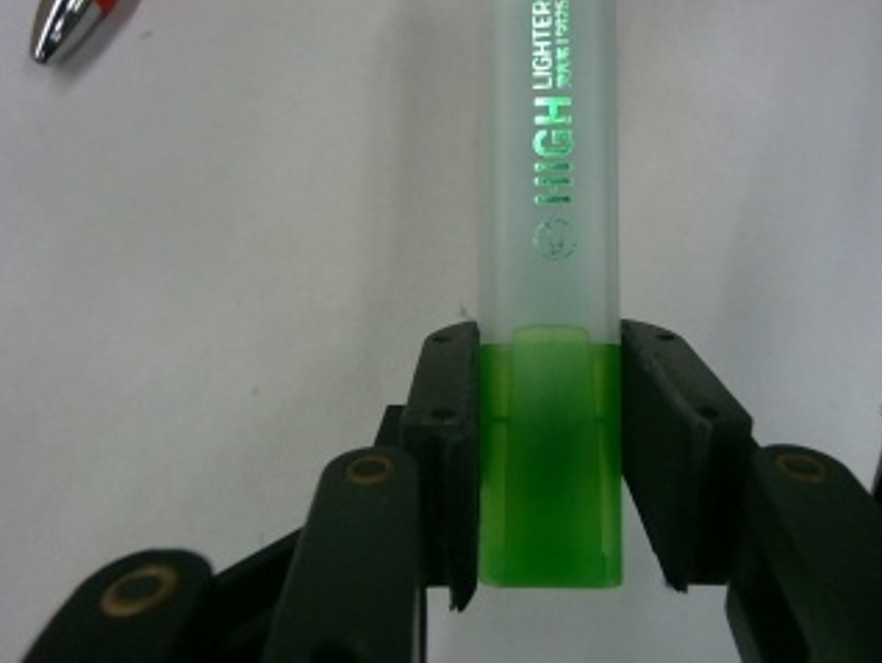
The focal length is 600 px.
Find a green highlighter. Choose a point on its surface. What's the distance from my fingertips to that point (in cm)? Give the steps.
Where the fingertips would meet: pixel (550, 370), depth: about 11.4 cm
Green highlighter: pixel (550, 420), depth: about 8.4 cm
Ahead = object depth - fingertip depth = 8.4 - 11.4 = -3.0 cm
Right of the fingertips: about -0.2 cm
Down from the fingertips: about 0.5 cm
Straight-line distance = sqrt(ahead^2 + right^2 + down^2) = sqrt((-3.0)^2 + (-0.2)^2 + 0.5^2) = 3.0 cm
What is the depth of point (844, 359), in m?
0.152
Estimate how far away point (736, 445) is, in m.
0.071
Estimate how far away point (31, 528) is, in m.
0.118
